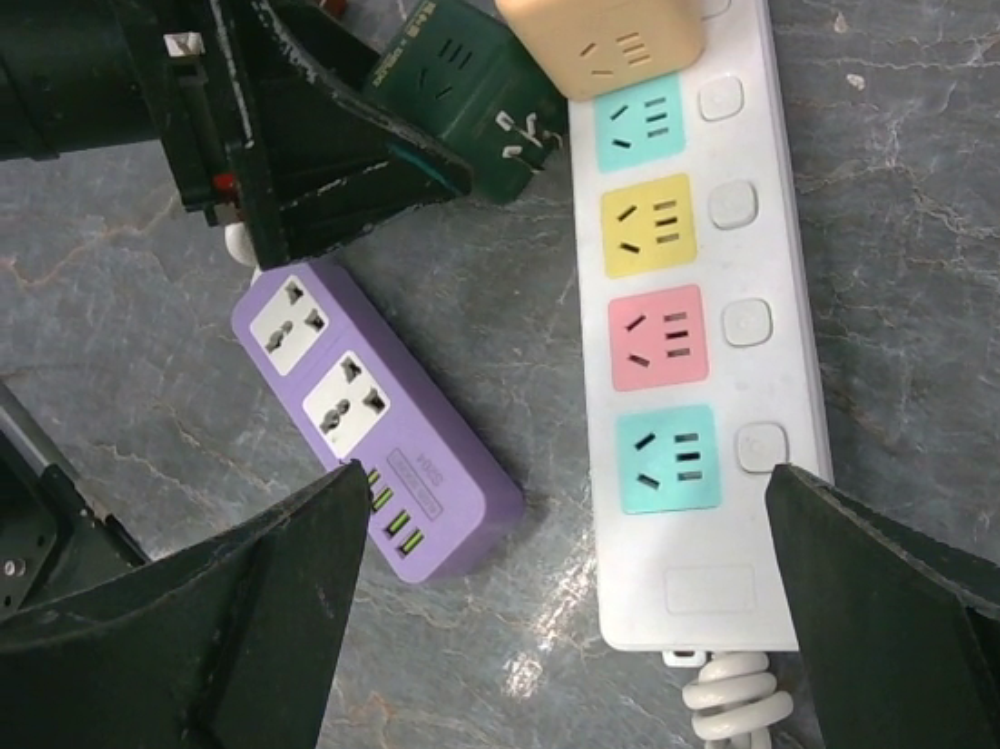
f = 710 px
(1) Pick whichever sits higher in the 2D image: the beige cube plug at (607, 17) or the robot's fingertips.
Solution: The beige cube plug at (607, 17) is higher in the 2D image.
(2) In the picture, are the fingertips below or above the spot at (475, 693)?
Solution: The fingertips appear above the spot at (475, 693) in the picture.
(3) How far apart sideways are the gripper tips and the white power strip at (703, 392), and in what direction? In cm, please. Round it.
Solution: In the left-right direction, the white power strip at (703, 392) is displaced from the claw by 4 cm to the right.
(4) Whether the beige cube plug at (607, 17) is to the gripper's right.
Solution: yep
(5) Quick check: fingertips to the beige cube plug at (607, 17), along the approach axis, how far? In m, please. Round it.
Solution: Along where the gripper points, the separation between its tips and the beige cube plug at (607, 17) is 0.16 m.
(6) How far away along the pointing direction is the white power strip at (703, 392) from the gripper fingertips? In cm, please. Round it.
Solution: The gripper's remaining advance to be level with the white power strip at (703, 392) is 7 cm.
